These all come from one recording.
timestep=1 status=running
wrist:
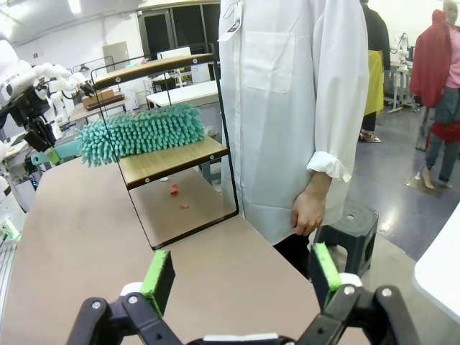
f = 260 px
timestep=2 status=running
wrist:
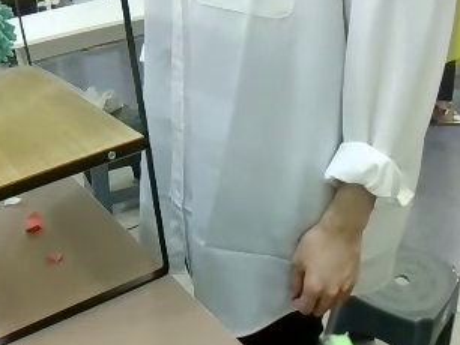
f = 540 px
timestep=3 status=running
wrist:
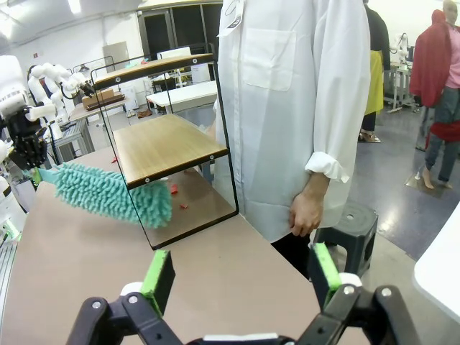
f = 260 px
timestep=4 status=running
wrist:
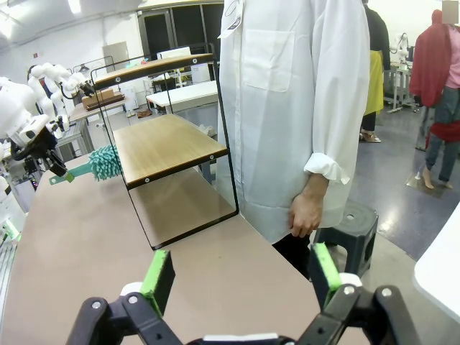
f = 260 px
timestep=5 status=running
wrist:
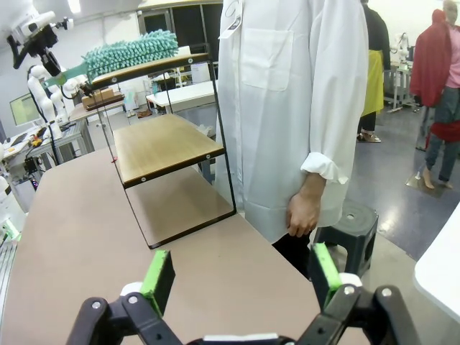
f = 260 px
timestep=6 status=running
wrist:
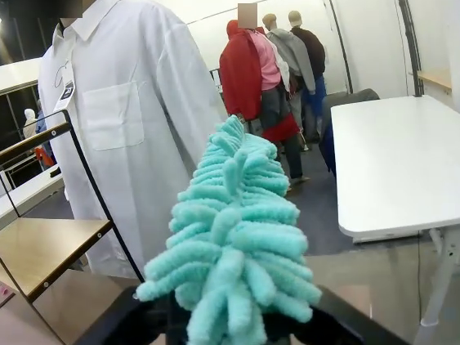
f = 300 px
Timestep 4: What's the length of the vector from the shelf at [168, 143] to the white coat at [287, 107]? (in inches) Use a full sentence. The 3D distance between the shelf at [168, 143] and the white coat at [287, 107] comes to 10.9 inches.
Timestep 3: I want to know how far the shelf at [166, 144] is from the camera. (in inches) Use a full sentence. The depth of the shelf at [166, 144] is 22.9 inches.
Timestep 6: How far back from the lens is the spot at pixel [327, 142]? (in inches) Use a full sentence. The spot at pixel [327, 142] sits 78.1 inches from the camera.
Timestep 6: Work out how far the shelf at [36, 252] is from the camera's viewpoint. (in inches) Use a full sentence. The range from the camera to the shelf at [36, 252] is 16.9 inches.
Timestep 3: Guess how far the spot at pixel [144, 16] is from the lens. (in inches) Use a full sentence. The image puts the spot at pixel [144, 16] at a depth of 197.5 inches.
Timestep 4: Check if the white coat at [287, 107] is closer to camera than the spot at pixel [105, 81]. no
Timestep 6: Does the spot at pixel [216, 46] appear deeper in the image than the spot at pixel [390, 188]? yes
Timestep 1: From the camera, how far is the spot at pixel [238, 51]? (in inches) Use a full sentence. The camera is separated from the spot at pixel [238, 51] by 21.5 inches.
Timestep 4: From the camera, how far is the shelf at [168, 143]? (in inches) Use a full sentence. Looking through the camera, the shelf at [168, 143] is about 22.7 inches away.
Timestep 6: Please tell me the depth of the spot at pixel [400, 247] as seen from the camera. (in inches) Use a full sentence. The z-distance from the camera to the spot at pixel [400, 247] is 56.9 inches.
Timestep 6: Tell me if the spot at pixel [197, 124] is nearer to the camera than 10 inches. no
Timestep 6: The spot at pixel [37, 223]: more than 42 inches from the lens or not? no
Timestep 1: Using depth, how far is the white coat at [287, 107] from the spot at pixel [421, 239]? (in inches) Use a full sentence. The distance of the white coat at [287, 107] from the spot at pixel [421, 239] is about 57.6 inches.
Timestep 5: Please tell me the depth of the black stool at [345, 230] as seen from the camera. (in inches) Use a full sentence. The image puts the black stool at [345, 230] at a depth of 41.4 inches.
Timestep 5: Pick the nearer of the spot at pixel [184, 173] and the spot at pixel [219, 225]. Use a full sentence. Of the spot at pixel [184, 173] and the spot at pixel [219, 225], the shallower in depth is the spot at pixel [219, 225].
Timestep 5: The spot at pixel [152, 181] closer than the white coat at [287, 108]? no
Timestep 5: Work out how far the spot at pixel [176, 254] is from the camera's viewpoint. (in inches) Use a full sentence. The distance between the lens and the spot at pixel [176, 254] is 19.3 inches.
